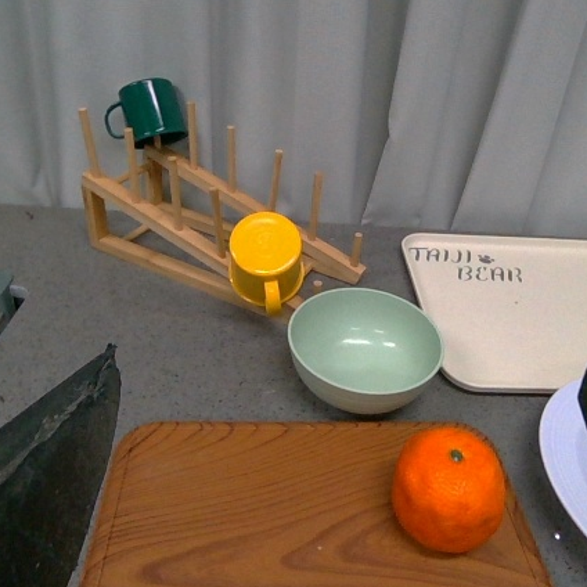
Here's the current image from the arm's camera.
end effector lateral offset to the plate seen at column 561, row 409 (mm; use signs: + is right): +216
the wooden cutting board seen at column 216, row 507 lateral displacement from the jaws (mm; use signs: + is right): -65
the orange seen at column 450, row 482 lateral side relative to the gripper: right
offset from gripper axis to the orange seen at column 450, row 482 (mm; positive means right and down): (+87, +218)
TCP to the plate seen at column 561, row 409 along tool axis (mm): 266
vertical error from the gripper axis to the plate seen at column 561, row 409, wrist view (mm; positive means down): +265
